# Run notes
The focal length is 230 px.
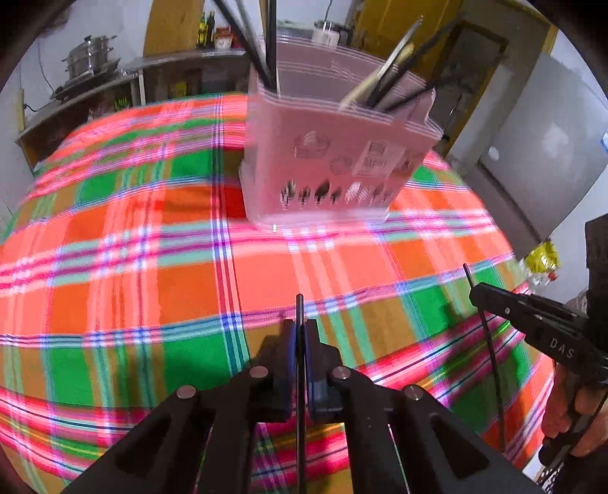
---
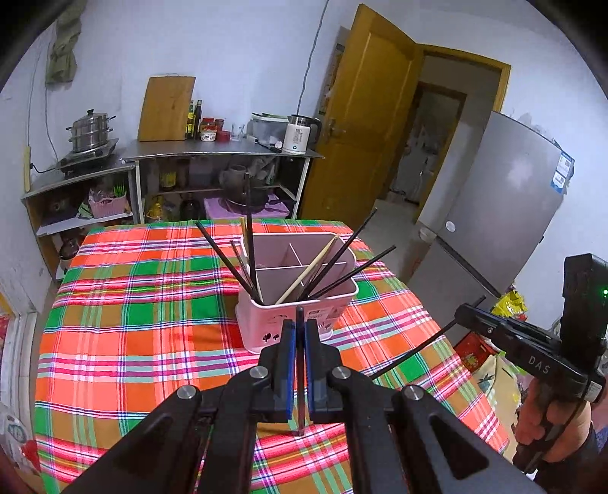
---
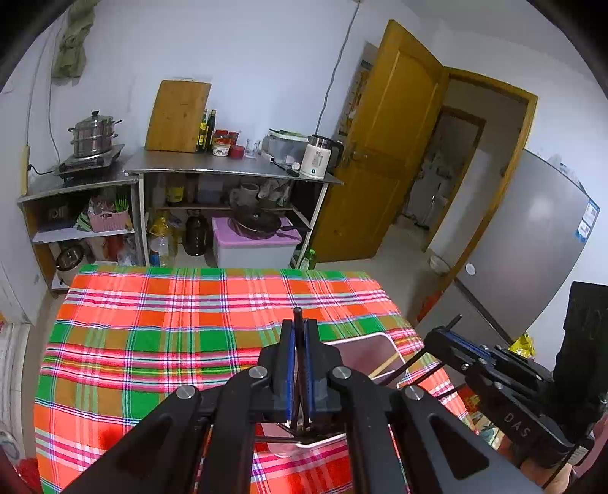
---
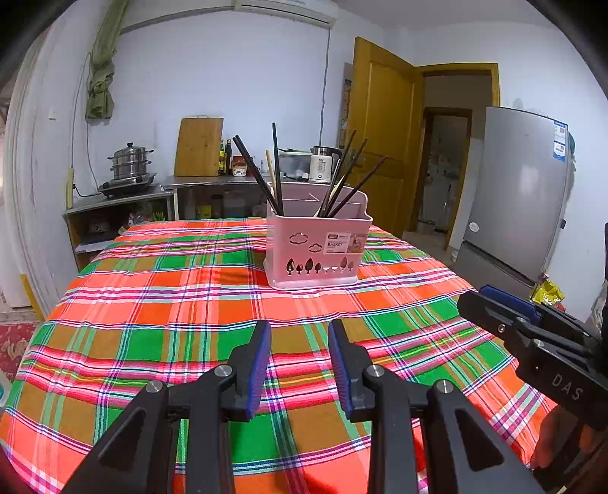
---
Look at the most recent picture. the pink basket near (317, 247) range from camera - 0.325 m.
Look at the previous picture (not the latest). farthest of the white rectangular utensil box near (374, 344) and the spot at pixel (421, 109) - The spot at pixel (421, 109).
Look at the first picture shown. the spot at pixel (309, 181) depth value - 0.162 m.
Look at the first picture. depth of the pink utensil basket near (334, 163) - 0.151 m.
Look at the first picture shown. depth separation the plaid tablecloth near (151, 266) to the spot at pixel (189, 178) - 0.048 m.
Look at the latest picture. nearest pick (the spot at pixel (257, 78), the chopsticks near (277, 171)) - The chopsticks near (277, 171).
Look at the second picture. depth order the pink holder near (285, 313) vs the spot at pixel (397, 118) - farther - The spot at pixel (397, 118).
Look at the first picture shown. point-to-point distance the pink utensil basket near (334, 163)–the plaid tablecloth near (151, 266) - 0.151 m.
